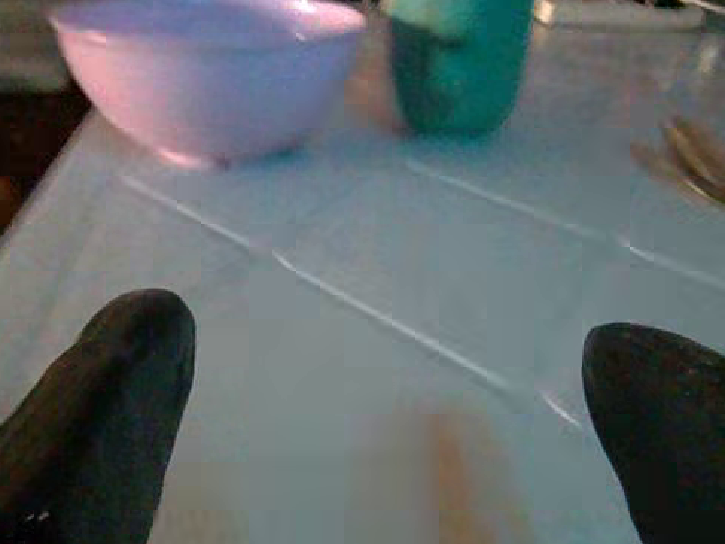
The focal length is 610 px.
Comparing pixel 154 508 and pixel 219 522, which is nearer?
pixel 154 508

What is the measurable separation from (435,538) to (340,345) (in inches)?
2.60

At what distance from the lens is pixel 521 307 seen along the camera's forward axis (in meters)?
0.202

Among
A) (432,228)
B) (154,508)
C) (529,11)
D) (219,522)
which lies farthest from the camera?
(529,11)

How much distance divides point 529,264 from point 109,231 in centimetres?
15.9

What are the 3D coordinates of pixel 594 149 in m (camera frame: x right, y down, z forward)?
(0.125, -0.066, 0.332)

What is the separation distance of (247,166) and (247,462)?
175 millimetres

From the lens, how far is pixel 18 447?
61 mm

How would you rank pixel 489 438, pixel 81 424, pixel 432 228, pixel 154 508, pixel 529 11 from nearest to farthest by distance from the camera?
pixel 81 424
pixel 154 508
pixel 489 438
pixel 432 228
pixel 529 11

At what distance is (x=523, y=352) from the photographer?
0.183 m

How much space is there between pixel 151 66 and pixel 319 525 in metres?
0.181

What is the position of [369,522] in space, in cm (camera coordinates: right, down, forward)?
(0.2, 5.5, 13.1)

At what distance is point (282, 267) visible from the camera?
0.701ft

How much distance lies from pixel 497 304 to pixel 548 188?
10.4 cm

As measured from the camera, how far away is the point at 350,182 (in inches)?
10.89

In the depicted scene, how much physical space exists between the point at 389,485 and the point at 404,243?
11.2 cm

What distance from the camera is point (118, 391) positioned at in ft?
0.230

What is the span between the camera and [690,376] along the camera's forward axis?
0.077 meters

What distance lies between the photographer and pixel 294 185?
27.0 centimetres

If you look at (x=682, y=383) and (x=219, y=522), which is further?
(x=219, y=522)

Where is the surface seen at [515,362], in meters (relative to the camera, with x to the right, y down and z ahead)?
(0.045, 0.027, 0.179)

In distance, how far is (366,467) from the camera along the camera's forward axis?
0.143 metres

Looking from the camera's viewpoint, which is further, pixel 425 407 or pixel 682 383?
pixel 425 407
